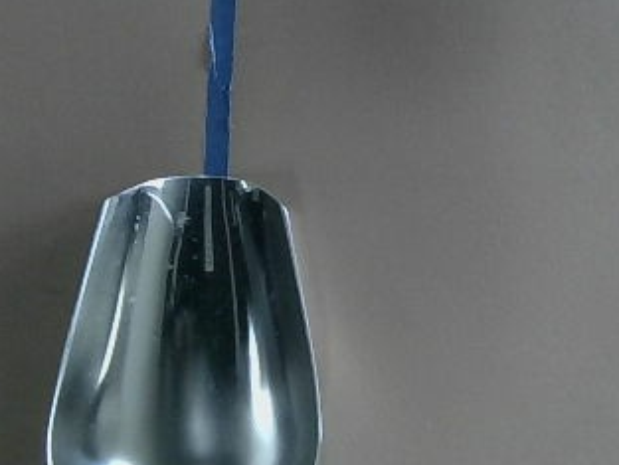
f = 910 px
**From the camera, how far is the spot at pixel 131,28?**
About 37.5 cm

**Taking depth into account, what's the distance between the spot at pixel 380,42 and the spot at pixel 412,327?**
About 11.6 cm

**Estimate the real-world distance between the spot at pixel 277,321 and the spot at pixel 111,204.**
About 7.7 cm

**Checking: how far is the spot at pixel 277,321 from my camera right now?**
About 34.8 cm

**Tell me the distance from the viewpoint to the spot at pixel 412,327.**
About 36.7 cm

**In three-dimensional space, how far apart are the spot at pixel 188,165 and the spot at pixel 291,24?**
About 7.0 cm

